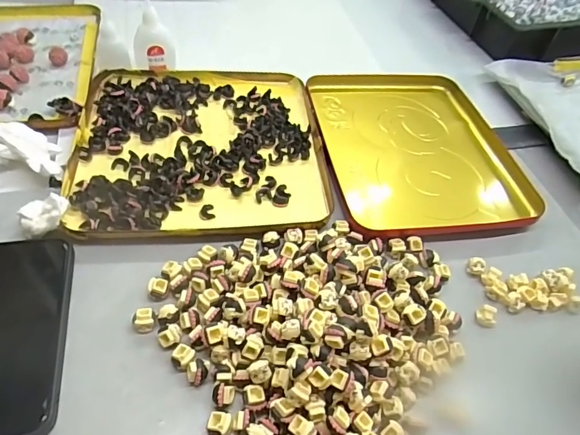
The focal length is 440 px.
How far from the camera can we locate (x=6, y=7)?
605 mm

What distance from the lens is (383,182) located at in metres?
0.462

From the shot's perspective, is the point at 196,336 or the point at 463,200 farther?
the point at 463,200

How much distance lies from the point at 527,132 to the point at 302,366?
1.417ft

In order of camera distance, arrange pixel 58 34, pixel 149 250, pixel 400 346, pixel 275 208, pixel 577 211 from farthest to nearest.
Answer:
pixel 58 34, pixel 577 211, pixel 275 208, pixel 149 250, pixel 400 346

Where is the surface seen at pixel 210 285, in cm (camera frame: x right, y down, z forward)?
(-6.3, 5.4, 35.1)

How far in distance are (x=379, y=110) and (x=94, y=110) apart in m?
0.324

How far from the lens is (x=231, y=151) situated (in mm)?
458

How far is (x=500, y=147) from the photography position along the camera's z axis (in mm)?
501

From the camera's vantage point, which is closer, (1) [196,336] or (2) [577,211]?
(1) [196,336]

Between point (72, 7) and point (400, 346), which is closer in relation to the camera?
point (400, 346)

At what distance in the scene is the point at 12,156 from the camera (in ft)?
1.360

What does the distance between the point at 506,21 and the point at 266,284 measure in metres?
0.524

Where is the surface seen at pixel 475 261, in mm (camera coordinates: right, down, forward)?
(165, 39, 395)

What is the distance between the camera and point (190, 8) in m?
0.651

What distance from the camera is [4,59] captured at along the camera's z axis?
513 mm

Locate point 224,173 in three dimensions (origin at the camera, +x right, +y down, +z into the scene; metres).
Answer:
(-0.064, -0.044, 0.437)

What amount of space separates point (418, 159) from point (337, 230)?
155 millimetres

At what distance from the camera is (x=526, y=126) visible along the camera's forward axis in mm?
549

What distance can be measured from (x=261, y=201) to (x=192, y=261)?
9.4cm

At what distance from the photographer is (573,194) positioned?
18.59 inches

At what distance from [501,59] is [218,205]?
0.463 metres

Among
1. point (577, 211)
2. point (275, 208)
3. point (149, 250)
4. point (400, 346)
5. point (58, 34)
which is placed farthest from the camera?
point (58, 34)
